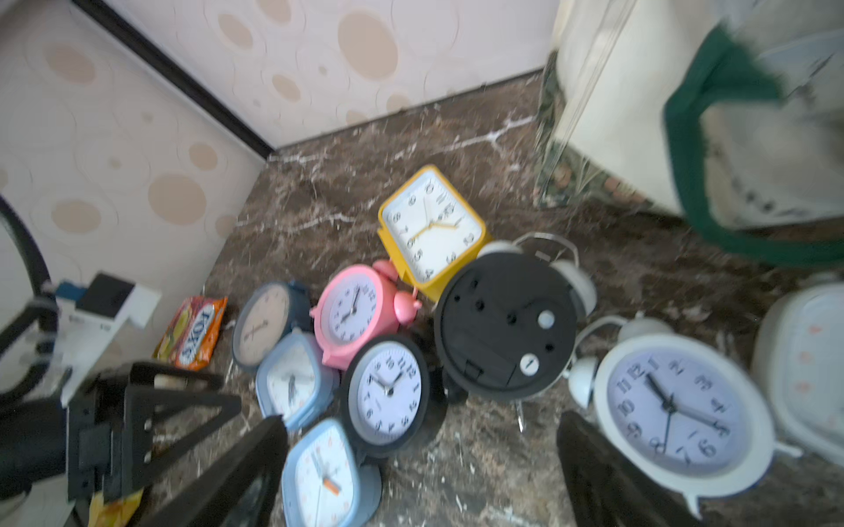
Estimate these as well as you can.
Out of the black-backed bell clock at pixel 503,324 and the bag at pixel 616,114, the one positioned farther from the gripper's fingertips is the bag.
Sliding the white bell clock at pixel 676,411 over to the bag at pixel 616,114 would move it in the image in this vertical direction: up.
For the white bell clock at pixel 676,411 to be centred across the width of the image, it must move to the left.
